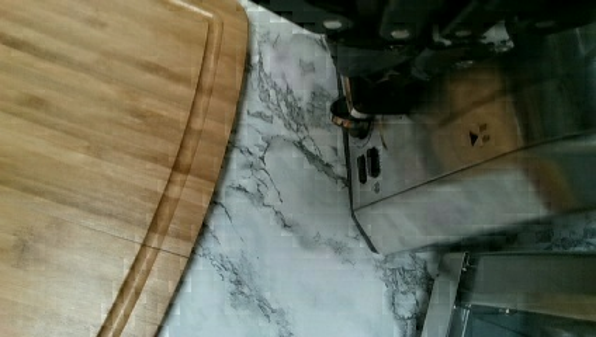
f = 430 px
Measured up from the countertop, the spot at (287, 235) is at 0 mm.
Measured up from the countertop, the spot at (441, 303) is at 48 mm.
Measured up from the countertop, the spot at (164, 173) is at 18 mm.
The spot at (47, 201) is 18 mm above the countertop.
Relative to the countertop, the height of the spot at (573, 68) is 176 mm.
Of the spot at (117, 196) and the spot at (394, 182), the spot at (394, 182) is higher.
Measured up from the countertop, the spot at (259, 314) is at 0 mm.
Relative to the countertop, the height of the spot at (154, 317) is 18 mm.
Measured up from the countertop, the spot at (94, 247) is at 18 mm.
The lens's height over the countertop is 272 mm.
